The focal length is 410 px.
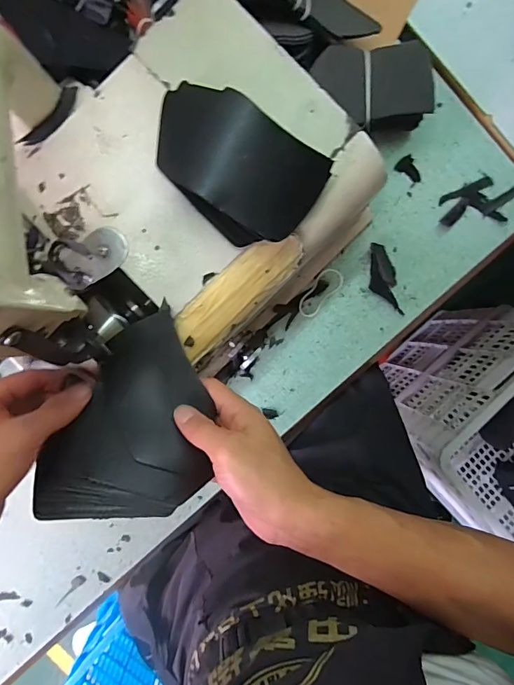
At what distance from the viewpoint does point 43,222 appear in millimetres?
339

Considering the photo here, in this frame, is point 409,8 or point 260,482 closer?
point 260,482

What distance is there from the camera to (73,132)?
0.337 meters

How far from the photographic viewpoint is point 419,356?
1.081m

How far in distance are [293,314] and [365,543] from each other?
26.7cm

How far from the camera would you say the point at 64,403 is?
0.300 m

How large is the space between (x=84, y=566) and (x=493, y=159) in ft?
2.235

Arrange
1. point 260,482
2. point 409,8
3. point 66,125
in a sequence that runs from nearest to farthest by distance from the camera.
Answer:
point 260,482 < point 66,125 < point 409,8

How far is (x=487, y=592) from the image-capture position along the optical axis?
0.276 m

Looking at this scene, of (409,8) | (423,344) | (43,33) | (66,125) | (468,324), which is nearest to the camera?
(66,125)

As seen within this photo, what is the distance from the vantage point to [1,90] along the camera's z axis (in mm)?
246

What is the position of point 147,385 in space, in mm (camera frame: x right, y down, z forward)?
(-91, 36, 341)

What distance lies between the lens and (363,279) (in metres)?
0.486

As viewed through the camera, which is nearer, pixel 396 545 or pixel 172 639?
pixel 396 545

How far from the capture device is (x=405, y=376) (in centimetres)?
104.1

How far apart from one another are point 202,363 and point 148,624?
1.015 ft

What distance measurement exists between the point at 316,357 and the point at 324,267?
0.348 feet

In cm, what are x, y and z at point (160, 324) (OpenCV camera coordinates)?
(-8.3, -1.5, 35.2)

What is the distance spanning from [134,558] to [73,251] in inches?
14.34

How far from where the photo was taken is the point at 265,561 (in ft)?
1.250

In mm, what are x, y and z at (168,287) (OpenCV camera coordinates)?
(-74, -46, 340)

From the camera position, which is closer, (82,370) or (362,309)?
(82,370)

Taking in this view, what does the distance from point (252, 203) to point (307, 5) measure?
23.9 cm
